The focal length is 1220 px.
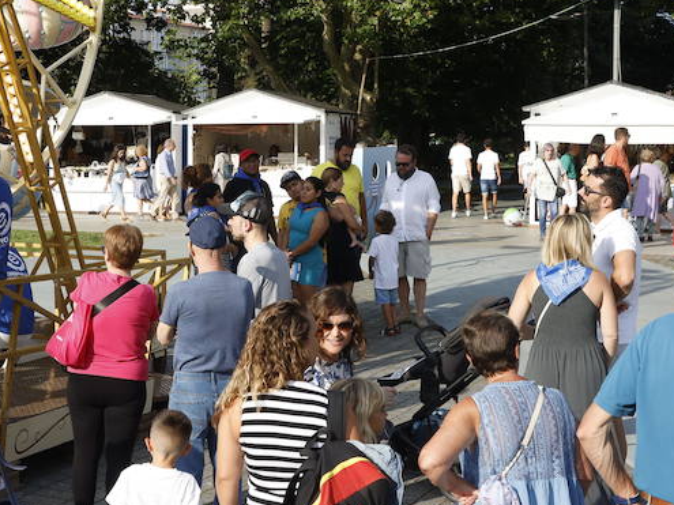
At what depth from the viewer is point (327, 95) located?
37081mm

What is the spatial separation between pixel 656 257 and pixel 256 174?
1026cm

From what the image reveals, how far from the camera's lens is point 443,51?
3095 cm

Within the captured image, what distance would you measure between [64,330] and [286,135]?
26.3 m

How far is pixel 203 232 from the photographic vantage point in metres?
5.96

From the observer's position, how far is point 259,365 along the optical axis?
3.96 metres

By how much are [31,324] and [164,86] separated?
31.0 meters

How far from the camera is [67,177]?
28.2 meters

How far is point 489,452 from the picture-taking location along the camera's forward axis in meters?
4.08

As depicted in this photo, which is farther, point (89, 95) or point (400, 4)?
point (89, 95)

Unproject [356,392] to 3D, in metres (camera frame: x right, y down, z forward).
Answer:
(0.05, 0.46, 4.07)

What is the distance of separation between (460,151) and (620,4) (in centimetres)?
1130

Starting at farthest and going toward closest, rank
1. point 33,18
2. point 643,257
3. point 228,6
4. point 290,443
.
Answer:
point 228,6
point 643,257
point 33,18
point 290,443

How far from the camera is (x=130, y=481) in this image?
181 inches

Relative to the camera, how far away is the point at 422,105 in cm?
3664

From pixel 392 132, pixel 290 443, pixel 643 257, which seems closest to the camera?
pixel 290 443

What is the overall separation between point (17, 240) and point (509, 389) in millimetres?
14056

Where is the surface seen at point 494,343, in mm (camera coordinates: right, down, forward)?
(507, 295, 4145)

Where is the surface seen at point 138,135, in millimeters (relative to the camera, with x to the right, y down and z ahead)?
(-5975, -3522, 36328)

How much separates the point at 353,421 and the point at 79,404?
243 centimetres

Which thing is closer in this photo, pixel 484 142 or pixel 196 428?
pixel 196 428

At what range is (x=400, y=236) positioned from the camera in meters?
12.4

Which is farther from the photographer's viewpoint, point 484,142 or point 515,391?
point 484,142
